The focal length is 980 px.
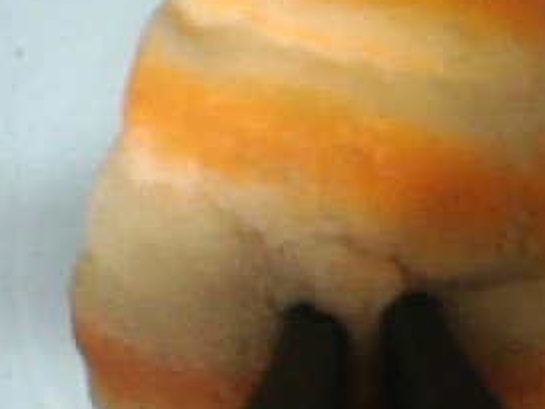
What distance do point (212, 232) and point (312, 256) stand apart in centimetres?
1.2

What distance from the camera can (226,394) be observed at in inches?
4.48

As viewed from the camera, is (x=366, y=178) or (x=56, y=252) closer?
(x=366, y=178)

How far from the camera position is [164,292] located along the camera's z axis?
11.6 centimetres

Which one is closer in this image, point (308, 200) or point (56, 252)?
point (308, 200)

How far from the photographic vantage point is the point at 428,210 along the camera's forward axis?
4.37 inches

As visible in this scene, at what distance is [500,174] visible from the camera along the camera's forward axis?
11.3 centimetres

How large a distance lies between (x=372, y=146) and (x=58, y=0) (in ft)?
0.219

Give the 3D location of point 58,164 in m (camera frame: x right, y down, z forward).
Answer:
(-0.033, -0.006, 0.158)

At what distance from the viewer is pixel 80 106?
6.16 inches

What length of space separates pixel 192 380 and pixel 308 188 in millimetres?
25

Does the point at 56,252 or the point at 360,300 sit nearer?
the point at 360,300

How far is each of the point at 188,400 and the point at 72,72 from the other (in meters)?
0.062

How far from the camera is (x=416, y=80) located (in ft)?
0.372

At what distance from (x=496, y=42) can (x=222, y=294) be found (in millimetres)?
44

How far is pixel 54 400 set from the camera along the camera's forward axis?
0.165 m

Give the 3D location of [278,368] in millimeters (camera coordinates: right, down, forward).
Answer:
(1, 16, 98)

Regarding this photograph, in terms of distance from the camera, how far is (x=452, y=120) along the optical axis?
0.369 feet

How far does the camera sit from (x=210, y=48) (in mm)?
117

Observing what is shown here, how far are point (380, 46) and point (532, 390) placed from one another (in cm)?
4.4

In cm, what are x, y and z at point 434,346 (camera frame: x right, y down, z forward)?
(1.6, 1.4, 10.0)
